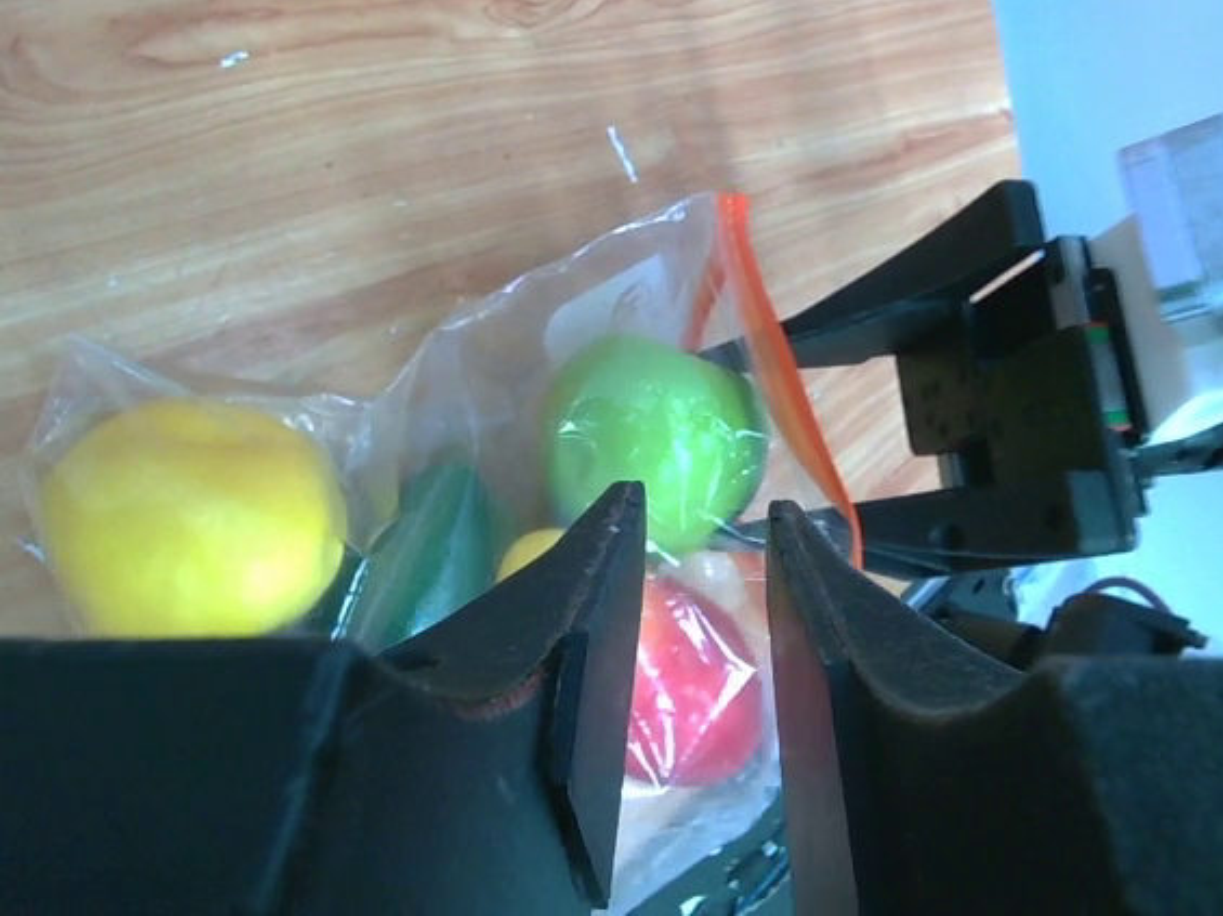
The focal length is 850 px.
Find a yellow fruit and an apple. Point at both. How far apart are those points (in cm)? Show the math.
Yellow fruit: pixel (195, 516), depth ≈ 19.9 cm
Apple: pixel (695, 700), depth ≈ 26.8 cm
Offset across the image ≈ 13.6 cm
Depth offset = 26.8 - 19.9 = 6.9 cm
Distance = sqrt(offset across the image^2 + depth offset^2) = sqrt(13.6^2 + 6.9^2) = 15.3 cm
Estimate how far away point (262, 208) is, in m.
0.273
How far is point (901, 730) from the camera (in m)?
0.048
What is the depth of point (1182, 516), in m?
0.732
